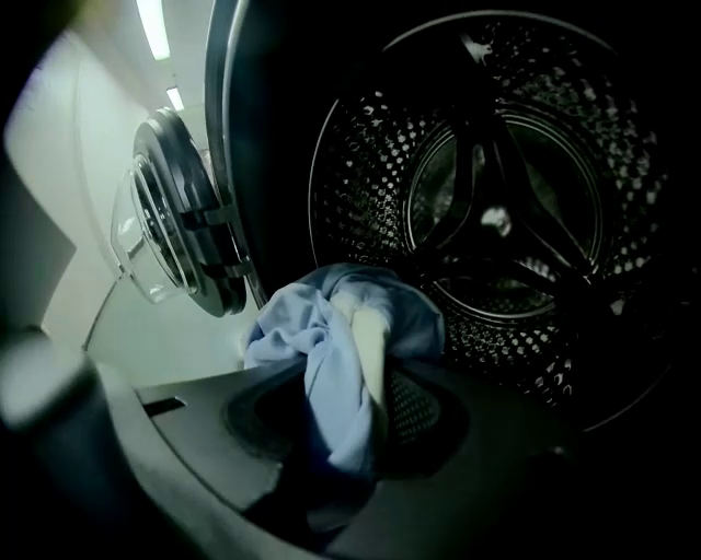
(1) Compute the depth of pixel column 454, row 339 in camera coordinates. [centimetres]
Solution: 35.0 cm
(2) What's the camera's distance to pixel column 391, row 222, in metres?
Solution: 0.460 m
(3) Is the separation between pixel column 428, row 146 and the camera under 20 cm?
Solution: no
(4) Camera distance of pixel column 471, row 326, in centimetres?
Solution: 36.2 cm
